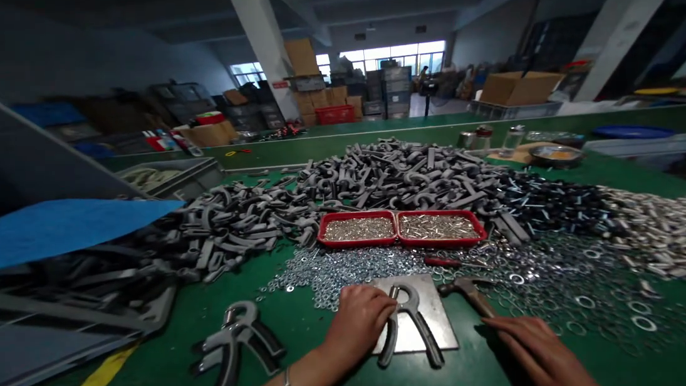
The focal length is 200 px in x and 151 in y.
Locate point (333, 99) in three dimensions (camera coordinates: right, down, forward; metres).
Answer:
(-0.158, -2.316, 3.684)

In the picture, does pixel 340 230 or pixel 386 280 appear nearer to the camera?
pixel 386 280

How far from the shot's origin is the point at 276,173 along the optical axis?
107.1 centimetres

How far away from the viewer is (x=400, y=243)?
0.48 metres

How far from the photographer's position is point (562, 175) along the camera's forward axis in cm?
63.5

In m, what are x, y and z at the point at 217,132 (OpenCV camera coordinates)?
(-0.974, -0.639, 1.696)

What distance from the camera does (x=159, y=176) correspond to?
1.04 meters

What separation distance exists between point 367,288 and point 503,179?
60.2 cm

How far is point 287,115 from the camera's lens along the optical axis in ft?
14.39

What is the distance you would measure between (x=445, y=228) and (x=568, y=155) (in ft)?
2.55

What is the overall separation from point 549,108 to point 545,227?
162.6 cm

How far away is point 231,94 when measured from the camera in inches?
154.40

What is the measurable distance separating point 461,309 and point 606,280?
306 mm

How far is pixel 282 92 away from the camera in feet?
13.10

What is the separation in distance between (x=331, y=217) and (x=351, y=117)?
3.65m

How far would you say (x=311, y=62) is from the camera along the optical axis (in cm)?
328.4

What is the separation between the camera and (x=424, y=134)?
146.0 cm

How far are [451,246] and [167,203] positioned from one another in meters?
0.75

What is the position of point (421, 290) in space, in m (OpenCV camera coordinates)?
(0.158, 0.260, 0.371)
